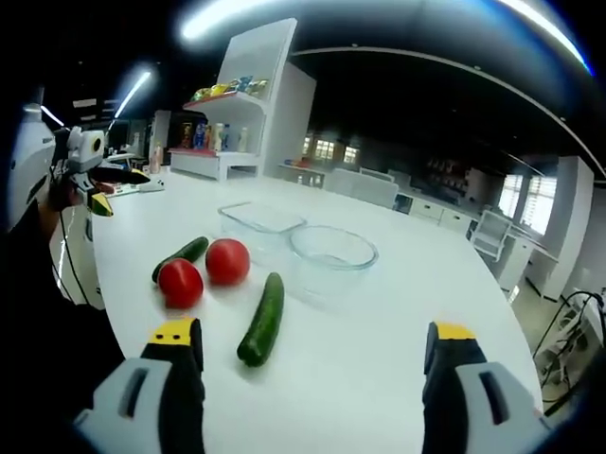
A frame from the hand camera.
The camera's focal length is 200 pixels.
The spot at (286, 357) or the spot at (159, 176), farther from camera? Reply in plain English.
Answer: I think the spot at (159, 176).
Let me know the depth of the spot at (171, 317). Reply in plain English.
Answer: 19.5cm or so.
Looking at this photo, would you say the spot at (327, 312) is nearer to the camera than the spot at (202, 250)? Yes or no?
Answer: yes
